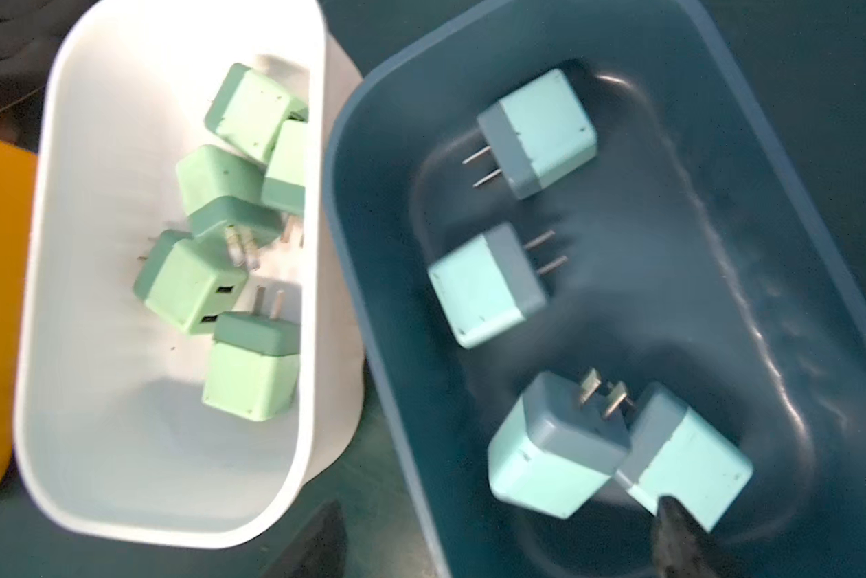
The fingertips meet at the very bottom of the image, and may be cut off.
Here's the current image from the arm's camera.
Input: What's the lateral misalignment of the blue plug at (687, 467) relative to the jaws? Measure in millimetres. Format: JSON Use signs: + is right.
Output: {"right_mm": 76}
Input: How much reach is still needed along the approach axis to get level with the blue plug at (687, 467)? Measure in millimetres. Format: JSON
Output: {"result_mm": 77}
